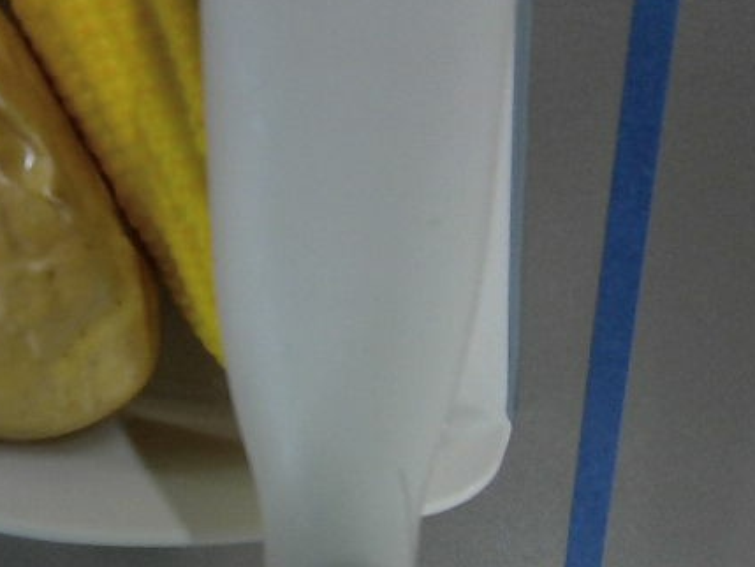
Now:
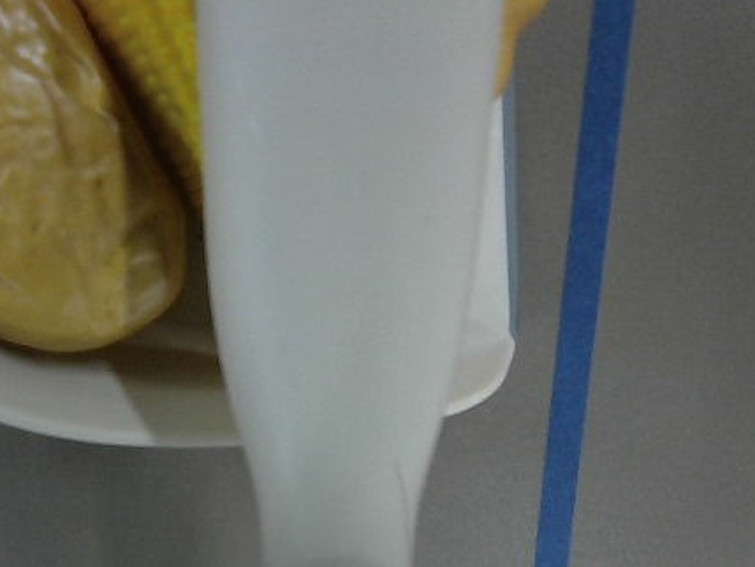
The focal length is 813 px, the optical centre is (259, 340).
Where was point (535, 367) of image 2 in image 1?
[562, 416]
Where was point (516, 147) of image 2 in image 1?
[544, 180]
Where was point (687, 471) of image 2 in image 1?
[723, 526]
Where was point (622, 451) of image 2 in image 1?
[654, 505]
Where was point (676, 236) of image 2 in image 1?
[716, 276]
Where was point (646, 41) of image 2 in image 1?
[687, 65]
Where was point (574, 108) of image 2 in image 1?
[608, 138]
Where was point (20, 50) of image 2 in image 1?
moved
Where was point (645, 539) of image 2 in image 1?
out of view
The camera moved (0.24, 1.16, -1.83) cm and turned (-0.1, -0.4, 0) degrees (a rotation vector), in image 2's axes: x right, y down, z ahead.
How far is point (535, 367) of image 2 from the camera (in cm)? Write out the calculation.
Match in image 1: (562, 416)
Lens distortion: small
Corrected for the turn = (562, 416) rotated by (0.1, 0.4, 0) degrees = (568, 415)
Shift in y = 415 − 367 = 48 px
Pixels from centre = 415 − 340 = 75 px
Depth = (focal length × move down − pixels from centre × move ahead) / shift = (813 × 1.16 − 75 × (-1.83)) / 48 = (943.08 − (-137.25)) / 48 = 1080.33 / 48 = 22.5 cm
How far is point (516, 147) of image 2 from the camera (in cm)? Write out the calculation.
Match in image 1: (544, 180)
Lens distortion: small
Corrected for the turn = (544, 180) rotated by (0.1, 0.4, 0) degrees = (550, 178)
Shift in x = 550 − 516 = 34 px
Pixels from centre = 550 − 259 = 291 px
Depth = (focal length × move right − pixels from centre × move ahead) / shift = (813 × 0.24 − 291 × (-1.83)) / 34 = (195.12 − (-532.53)) / 34 = 727.65 / 34 = 21.4 cm
